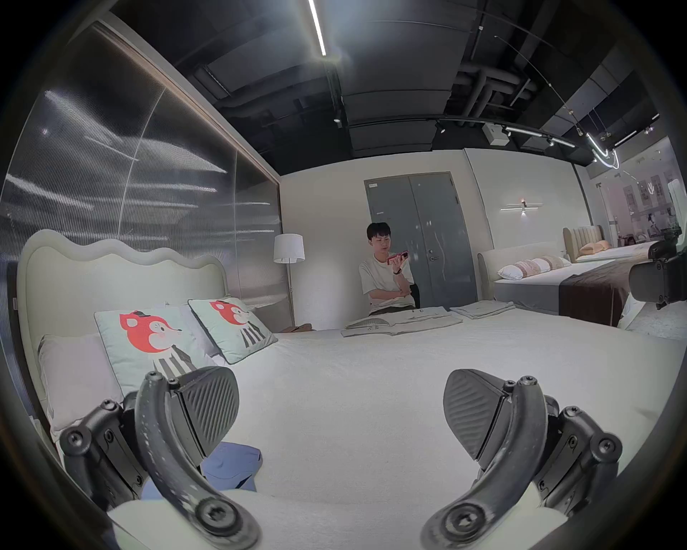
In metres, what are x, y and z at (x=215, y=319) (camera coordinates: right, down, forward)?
(-0.640, 0.224, 0.866)

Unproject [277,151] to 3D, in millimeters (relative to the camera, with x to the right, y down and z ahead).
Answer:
(-1196, -2217, 3120)

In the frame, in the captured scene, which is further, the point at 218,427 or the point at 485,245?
the point at 485,245

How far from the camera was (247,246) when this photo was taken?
6.669 feet

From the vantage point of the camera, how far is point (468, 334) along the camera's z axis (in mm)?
719

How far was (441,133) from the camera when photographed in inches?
109.30

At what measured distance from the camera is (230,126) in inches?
65.05

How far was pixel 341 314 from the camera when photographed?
2.821m

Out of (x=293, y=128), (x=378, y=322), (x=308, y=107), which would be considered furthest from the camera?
(x=293, y=128)

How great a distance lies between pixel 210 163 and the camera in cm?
145.1

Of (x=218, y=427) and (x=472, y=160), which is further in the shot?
(x=472, y=160)

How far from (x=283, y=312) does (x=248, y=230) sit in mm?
1158

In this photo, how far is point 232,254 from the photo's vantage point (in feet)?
5.719

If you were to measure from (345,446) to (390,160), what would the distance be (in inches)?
134.77

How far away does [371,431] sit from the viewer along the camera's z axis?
1.013 feet

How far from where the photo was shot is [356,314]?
2806 millimetres

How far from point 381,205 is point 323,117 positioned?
1.924 m

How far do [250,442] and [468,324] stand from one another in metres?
0.957

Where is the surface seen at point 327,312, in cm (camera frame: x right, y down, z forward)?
(-23.0, 53.5, 283.9)

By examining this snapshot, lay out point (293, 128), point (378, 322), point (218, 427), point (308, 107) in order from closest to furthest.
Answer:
1. point (218, 427)
2. point (378, 322)
3. point (308, 107)
4. point (293, 128)

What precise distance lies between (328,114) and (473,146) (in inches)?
103.29

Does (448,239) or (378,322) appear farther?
(448,239)

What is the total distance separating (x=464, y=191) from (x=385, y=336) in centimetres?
294.5
